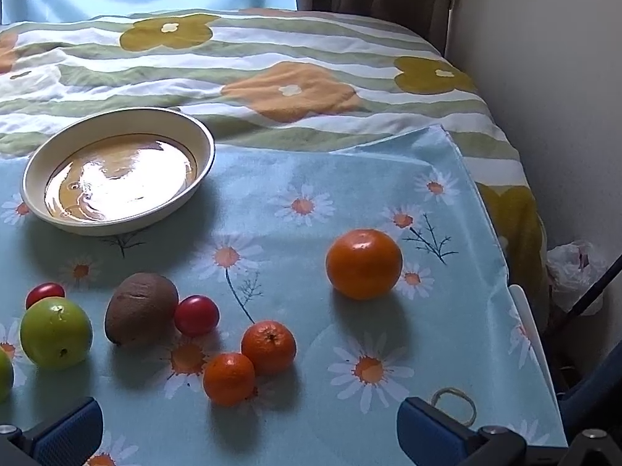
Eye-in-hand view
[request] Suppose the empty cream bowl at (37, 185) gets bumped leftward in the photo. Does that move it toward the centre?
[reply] No
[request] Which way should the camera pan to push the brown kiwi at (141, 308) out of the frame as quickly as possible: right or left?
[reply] Right
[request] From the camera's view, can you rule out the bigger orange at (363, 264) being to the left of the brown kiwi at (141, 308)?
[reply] Yes
